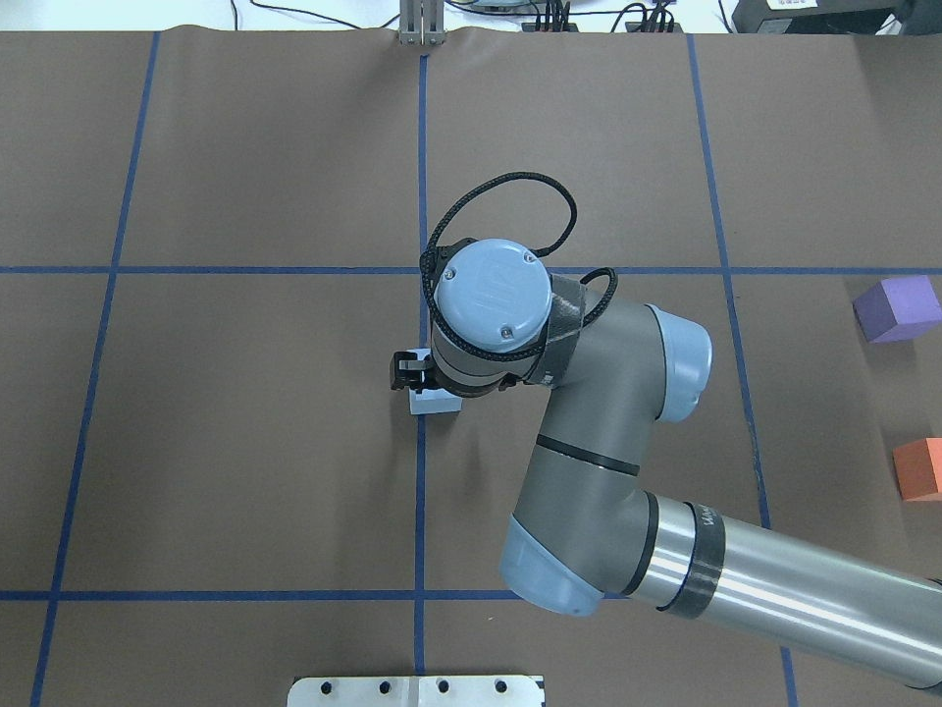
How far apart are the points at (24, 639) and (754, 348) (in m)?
0.91
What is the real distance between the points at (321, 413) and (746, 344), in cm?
53.7
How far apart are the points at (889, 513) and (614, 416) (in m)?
0.54
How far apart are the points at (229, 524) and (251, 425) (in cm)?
11.7
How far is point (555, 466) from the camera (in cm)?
46.9
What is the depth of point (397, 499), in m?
0.79
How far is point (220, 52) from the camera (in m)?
1.03
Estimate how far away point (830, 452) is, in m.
0.82
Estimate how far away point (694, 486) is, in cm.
80.0
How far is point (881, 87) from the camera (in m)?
1.02
